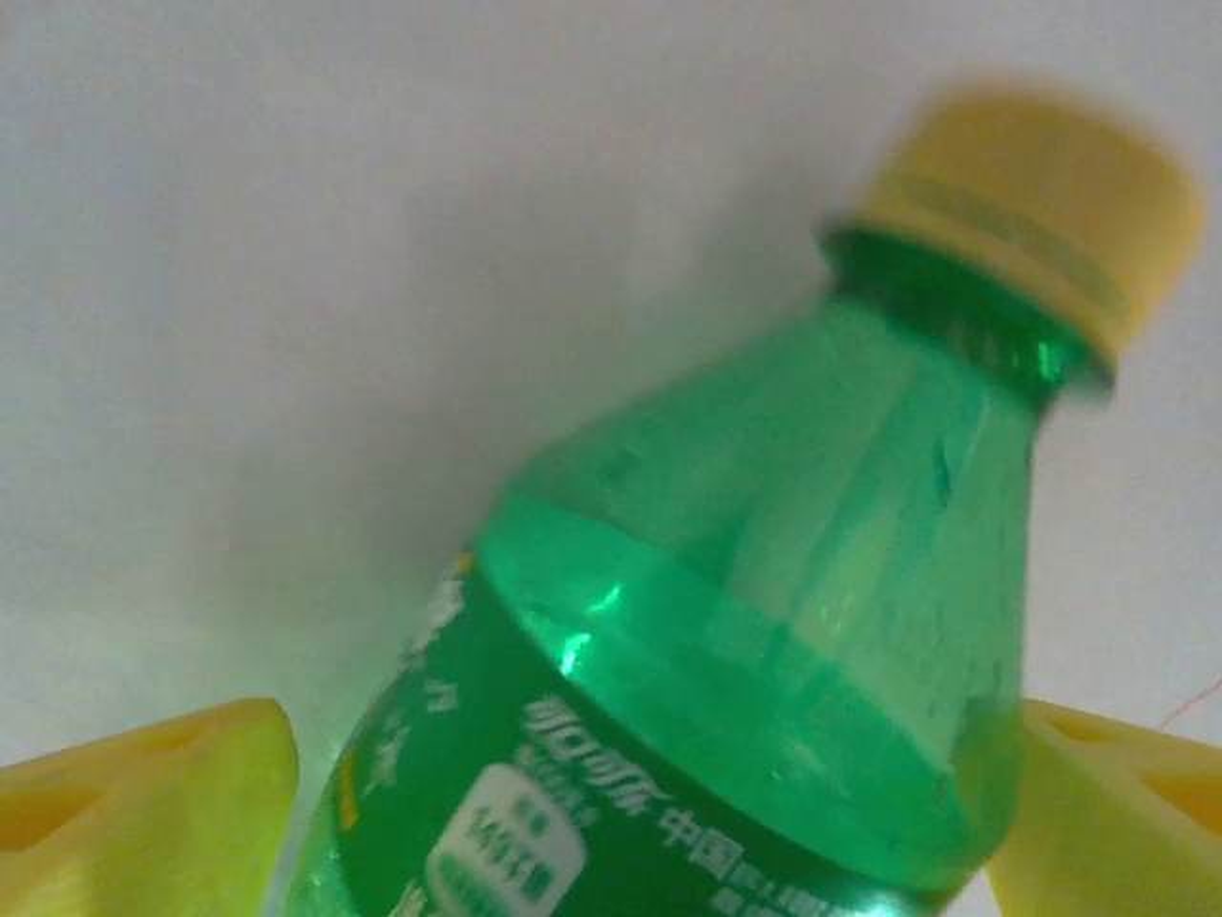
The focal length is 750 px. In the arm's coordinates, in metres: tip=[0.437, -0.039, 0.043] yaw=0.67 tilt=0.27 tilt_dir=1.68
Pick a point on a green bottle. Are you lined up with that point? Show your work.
Green bottle: pixel (764, 633)
Spot straight below the gripper: (624, 736)
Error right in the image ≈ 0.009 m
Error up in the image ≈ 0.023 m
Image right, in the arm's axes = (cos(yaw), sin(yaw)) = (cos(0.67), sin(0.67)) = (0.784, 0.621)
Image up, in the arm's axes = (-sin(yaw), cos(yaw)) = (-0.621, 0.784)
Move = error right * image right + error up * image up = 0.009 * (0.784, 0.621) + 0.023 * (-0.621, 0.784) = (-0.007, 0.024) m
New position = tip + move = (0.437, -0.039) + (-0.007, 0.024) = (0.430, -0.015) m
Length of the move = sqrt((-0.007)^2 + 0.024^2) = 0.025 m
Lined up (within 0.02 m)? 0.025 >= 0.02, so no
